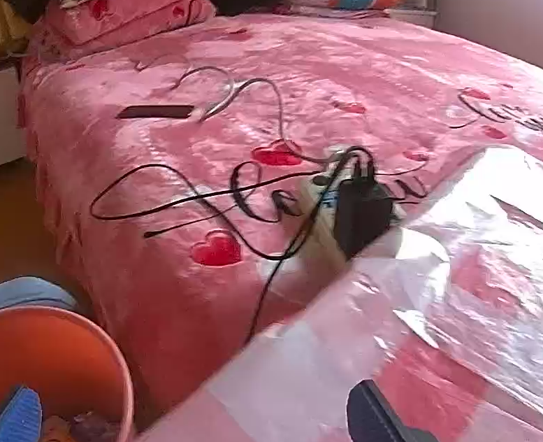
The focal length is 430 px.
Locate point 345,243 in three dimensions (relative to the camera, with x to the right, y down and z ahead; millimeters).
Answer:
(68, 20, 392)

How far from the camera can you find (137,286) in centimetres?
41.8

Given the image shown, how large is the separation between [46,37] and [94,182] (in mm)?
1134

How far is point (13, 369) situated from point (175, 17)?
1.506 metres

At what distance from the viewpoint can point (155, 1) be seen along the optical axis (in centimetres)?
141.1

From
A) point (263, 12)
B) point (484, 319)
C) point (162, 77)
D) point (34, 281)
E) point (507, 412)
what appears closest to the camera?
point (507, 412)

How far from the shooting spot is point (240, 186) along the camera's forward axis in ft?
1.779

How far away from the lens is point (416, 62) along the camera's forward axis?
114.5 cm

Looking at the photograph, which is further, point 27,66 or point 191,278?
point 27,66

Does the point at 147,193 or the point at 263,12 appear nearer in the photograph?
the point at 147,193

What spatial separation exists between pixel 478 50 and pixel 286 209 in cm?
149.5

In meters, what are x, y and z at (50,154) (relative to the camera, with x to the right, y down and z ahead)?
(-0.453, -0.151, 0.810)

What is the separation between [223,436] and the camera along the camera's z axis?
0.507 feet

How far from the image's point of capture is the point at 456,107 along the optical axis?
818 millimetres

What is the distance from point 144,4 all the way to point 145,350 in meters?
1.401

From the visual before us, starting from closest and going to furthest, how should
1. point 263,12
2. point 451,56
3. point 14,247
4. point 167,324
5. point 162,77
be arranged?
point 167,324
point 162,77
point 14,247
point 451,56
point 263,12

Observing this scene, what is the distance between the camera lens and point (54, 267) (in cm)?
110.3

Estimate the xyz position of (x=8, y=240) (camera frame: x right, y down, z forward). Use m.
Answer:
(-0.842, 0.047, 1.206)

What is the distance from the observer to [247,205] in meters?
0.497

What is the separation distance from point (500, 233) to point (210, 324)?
24.8cm

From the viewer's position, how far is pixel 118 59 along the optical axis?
4.040 feet

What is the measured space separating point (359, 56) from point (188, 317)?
100.1 cm

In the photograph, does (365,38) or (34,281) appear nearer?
(34,281)
